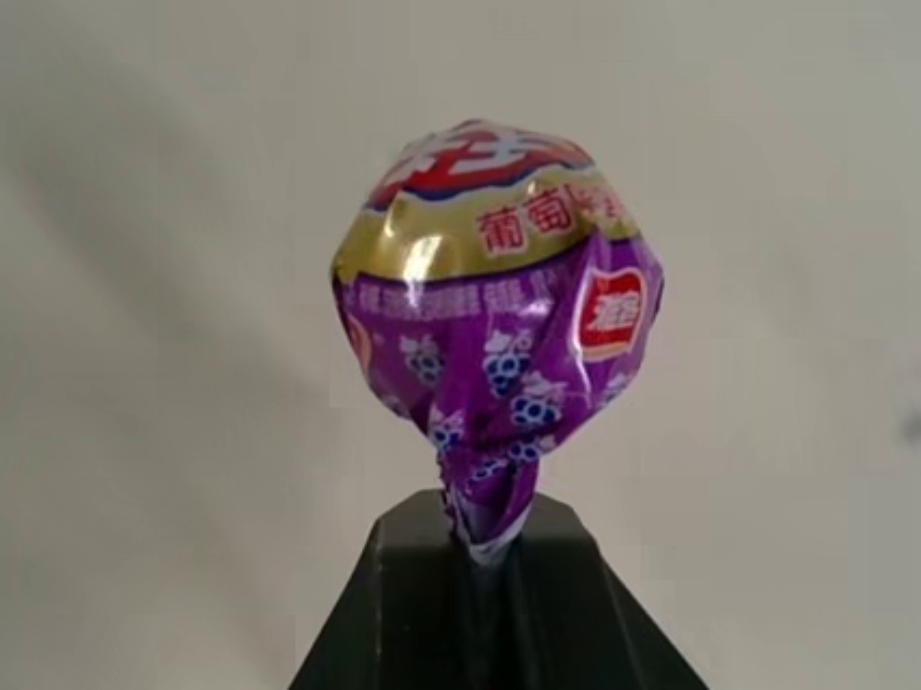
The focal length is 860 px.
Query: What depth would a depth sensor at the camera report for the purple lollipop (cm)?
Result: Around 7.0 centimeters.
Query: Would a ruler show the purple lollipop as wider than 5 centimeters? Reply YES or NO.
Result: NO.
